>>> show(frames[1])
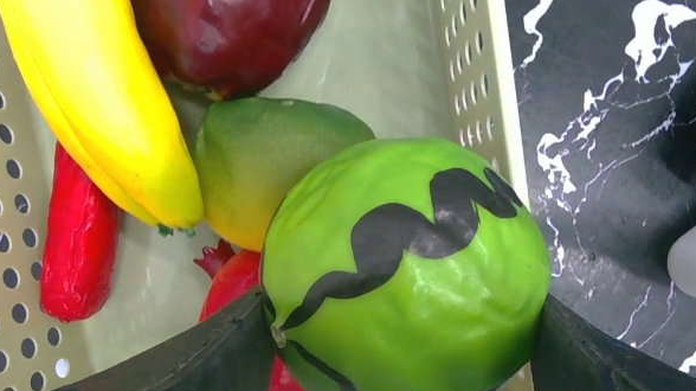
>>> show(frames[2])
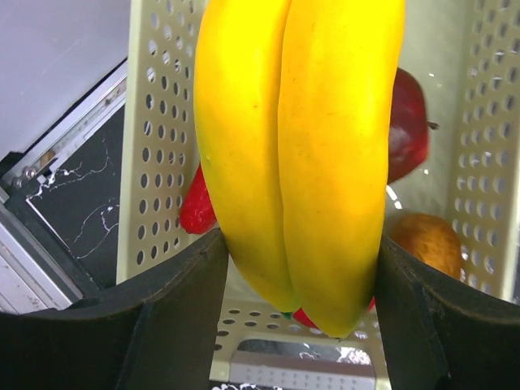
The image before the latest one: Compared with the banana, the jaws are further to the right in the image.
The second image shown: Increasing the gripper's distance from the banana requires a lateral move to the left.
